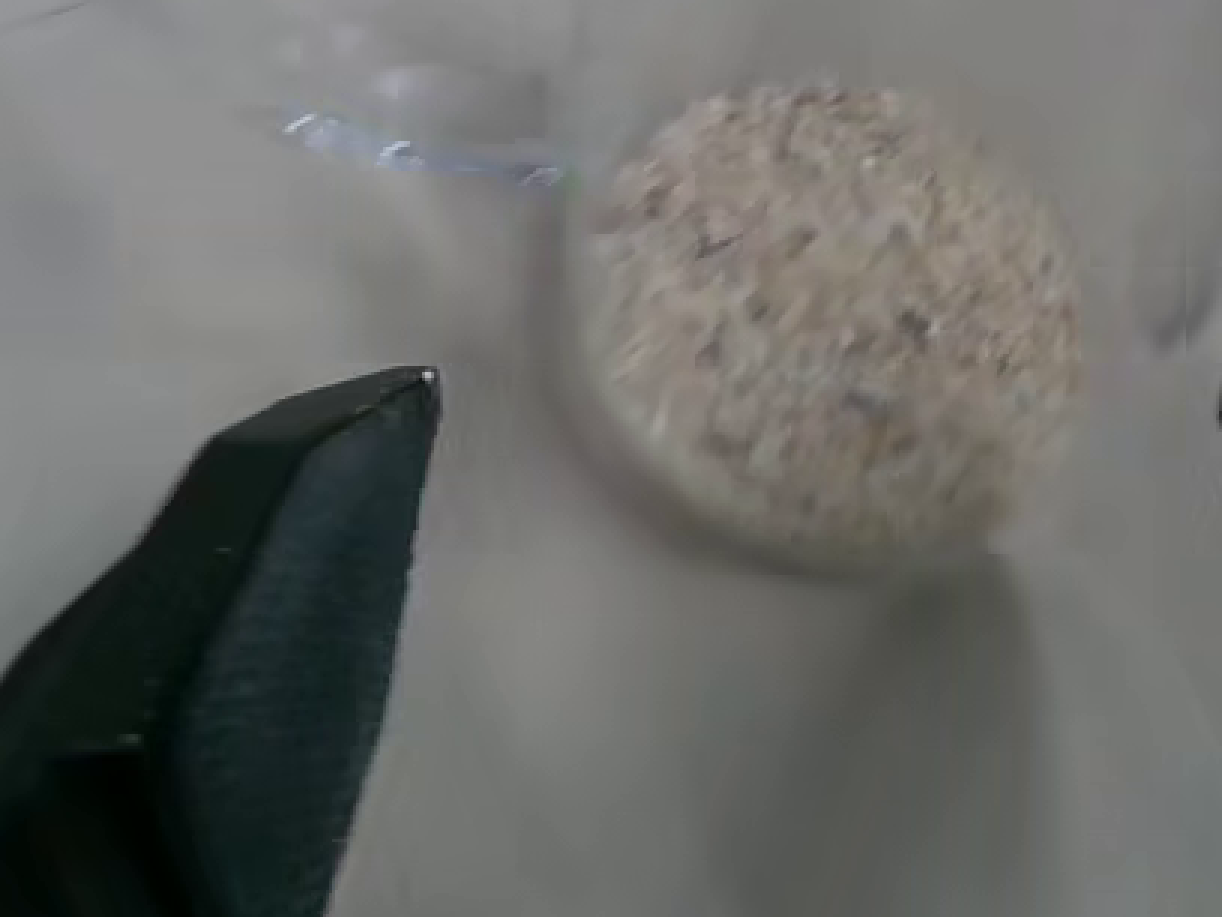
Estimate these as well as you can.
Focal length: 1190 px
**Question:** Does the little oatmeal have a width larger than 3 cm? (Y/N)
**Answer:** Y

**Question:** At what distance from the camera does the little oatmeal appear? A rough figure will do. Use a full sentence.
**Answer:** Looking through the camera, the little oatmeal is about 13 cm away.

